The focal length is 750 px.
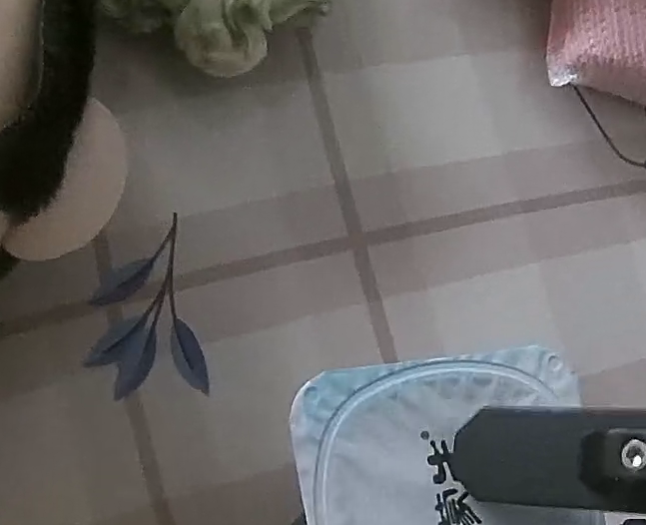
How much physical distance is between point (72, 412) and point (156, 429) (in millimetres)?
23

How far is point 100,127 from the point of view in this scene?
15.3 cm

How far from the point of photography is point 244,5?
0.191m

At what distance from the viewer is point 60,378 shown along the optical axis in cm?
18.9

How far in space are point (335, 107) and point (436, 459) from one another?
130 millimetres

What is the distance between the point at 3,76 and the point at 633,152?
0.193 meters

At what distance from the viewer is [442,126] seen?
225mm

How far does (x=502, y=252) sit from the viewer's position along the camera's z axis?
0.216 meters

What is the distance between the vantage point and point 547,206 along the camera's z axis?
0.223m

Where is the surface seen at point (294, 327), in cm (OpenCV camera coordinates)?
(-0.8, 1.7, 20.2)

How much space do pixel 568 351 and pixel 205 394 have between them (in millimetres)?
105

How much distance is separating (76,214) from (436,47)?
133 mm

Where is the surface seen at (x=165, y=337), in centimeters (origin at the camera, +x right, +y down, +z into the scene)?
(-4.2, 1.9, 19.6)

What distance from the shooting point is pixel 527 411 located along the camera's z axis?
0.111 m

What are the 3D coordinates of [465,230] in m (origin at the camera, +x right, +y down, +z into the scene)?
(0.041, -0.010, 0.217)

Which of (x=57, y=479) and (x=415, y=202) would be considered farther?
(x=415, y=202)

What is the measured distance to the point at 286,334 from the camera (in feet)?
0.660

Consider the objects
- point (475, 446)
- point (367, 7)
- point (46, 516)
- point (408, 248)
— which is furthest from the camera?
point (367, 7)

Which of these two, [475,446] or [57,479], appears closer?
[475,446]

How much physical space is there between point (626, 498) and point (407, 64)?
0.163 m

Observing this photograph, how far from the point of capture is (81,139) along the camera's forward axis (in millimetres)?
147

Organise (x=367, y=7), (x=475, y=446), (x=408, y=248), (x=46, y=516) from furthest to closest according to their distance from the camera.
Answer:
1. (x=367, y=7)
2. (x=408, y=248)
3. (x=46, y=516)
4. (x=475, y=446)

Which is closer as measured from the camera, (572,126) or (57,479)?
(57,479)
